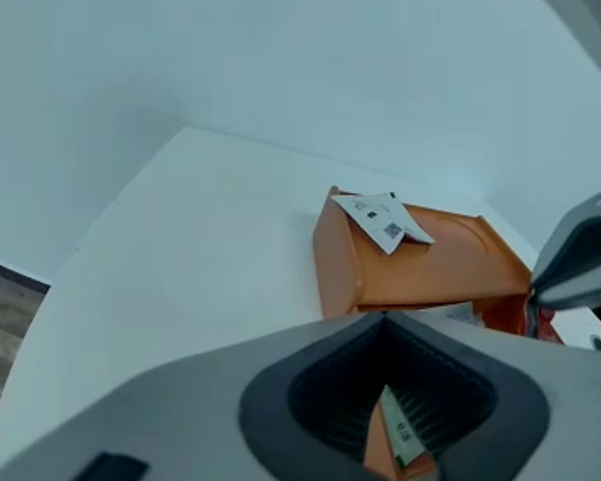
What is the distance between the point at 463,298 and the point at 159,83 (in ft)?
1.931

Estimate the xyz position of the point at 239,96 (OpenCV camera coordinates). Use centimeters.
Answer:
(-12.7, -26.2, 44.4)

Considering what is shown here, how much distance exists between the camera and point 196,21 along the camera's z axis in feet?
1.152

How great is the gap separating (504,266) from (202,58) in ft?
1.917

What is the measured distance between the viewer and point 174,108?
455 millimetres

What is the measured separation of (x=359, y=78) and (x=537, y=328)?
48.6 cm

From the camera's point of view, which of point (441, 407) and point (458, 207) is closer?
point (441, 407)

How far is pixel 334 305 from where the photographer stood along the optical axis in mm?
225

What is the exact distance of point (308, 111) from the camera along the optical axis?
18.32 inches

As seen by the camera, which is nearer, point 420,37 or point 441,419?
point 441,419

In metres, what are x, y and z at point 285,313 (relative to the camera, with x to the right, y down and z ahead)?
(-0.016, 0.069, 0.249)

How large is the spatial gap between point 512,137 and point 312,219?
0.614m

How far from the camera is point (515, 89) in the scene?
398 millimetres

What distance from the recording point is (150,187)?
32.1 centimetres

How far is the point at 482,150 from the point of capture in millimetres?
517

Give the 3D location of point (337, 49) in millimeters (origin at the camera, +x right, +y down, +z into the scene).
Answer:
(47, -346, 382)

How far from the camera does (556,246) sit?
142 mm

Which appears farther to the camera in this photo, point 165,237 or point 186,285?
point 165,237

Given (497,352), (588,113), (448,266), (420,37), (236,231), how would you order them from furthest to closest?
1. (588,113)
2. (420,37)
3. (236,231)
4. (448,266)
5. (497,352)

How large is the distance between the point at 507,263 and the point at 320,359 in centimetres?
30.4

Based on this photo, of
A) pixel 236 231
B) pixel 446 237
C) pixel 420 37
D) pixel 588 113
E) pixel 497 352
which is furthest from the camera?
pixel 588 113

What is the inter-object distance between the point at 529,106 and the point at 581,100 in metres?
0.263

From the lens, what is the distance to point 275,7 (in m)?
0.336
